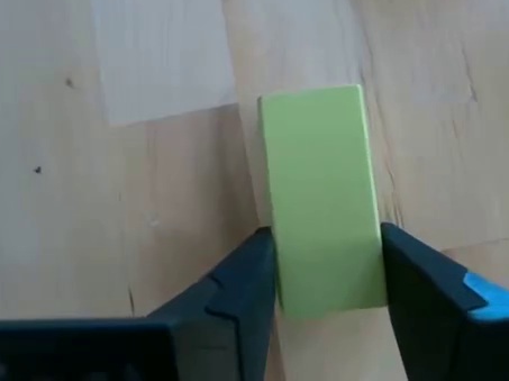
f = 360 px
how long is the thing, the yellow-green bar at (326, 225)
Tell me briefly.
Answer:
Judging from the image, the yellow-green bar at (326, 225) is about 4.9 centimeters long.
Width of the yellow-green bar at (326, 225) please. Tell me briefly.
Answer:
Edge to edge, the yellow-green bar at (326, 225) spans 2.3 centimeters.
